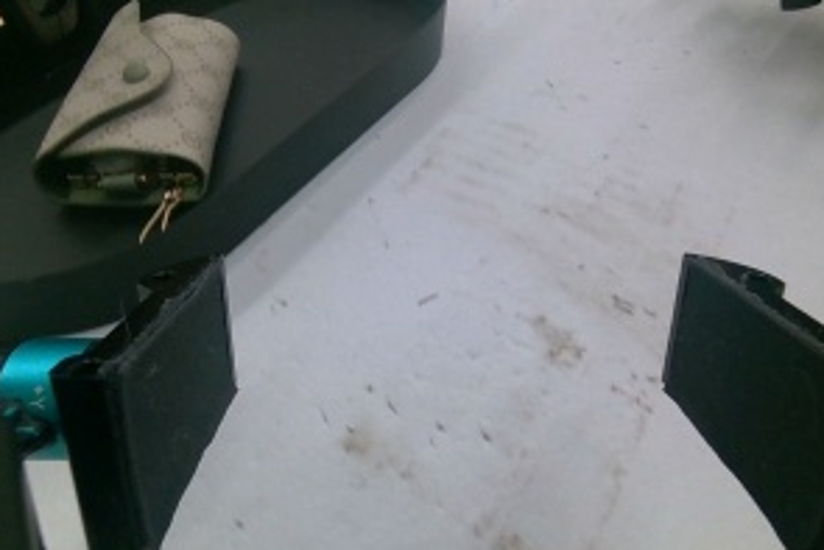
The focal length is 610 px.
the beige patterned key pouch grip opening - 6 centimetres
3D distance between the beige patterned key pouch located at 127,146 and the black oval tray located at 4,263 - 6 centimetres
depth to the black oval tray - 22 centimetres
